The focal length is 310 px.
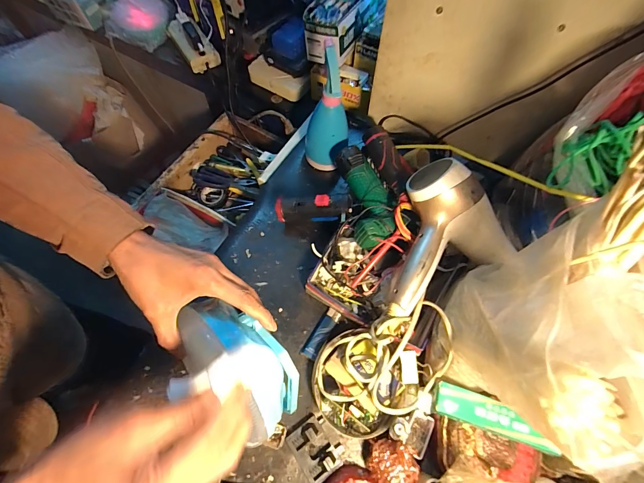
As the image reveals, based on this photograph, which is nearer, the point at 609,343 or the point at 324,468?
the point at 609,343

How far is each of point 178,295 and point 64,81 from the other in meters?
0.943

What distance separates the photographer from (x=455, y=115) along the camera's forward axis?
1.786 ft

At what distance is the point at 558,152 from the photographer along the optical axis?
344 millimetres

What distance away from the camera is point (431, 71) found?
1.596 feet

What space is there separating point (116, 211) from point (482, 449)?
1.618 feet

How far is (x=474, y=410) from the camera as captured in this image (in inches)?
14.53

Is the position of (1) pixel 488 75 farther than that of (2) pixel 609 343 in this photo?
Yes

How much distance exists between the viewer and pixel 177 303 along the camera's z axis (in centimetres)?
31.5

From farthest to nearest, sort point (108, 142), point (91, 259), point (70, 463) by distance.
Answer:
point (108, 142), point (91, 259), point (70, 463)

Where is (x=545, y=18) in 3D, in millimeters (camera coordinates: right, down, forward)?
(279, -279, 388)

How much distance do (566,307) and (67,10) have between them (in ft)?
4.021

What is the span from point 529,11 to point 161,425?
1.951ft

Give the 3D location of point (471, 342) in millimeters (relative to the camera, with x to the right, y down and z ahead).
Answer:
(163, 110, 339)

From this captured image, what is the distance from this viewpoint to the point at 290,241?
0.554 meters

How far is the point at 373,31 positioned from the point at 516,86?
0.309m

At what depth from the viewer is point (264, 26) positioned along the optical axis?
72.3 cm

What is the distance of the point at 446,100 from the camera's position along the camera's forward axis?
52.4 cm

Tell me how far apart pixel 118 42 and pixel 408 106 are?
0.839m

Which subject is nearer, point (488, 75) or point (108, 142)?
point (488, 75)

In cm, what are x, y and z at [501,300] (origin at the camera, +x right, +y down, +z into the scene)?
(16.9, 5.5, 29.3)

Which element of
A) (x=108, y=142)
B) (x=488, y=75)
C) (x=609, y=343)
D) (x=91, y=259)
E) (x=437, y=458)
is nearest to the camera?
(x=609, y=343)

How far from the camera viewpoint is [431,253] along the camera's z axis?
0.404 m
